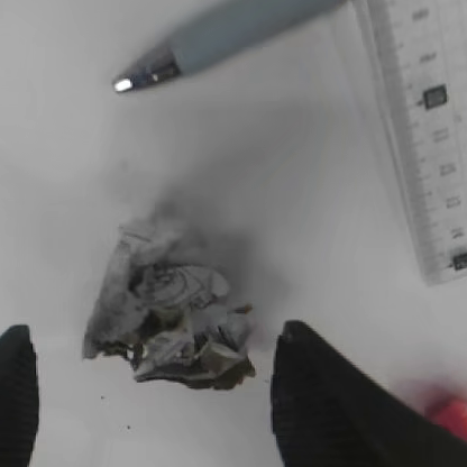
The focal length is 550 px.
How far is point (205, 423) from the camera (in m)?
0.18
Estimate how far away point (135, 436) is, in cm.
18.6
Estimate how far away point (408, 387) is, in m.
0.17
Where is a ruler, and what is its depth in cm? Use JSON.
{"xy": [438, 30], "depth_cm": 12.4}
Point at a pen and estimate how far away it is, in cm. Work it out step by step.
Pixel: (287, 0)
Edges: (220, 5), (241, 50)
Apparent span = sqrt((241 - 220)**2 + (50 - 5)**2) = 50 px
Physical span ~ 1.1 cm
Depth = focal length * physical span / apparent span = 550 * 1.1 / 50 = 12.1 cm
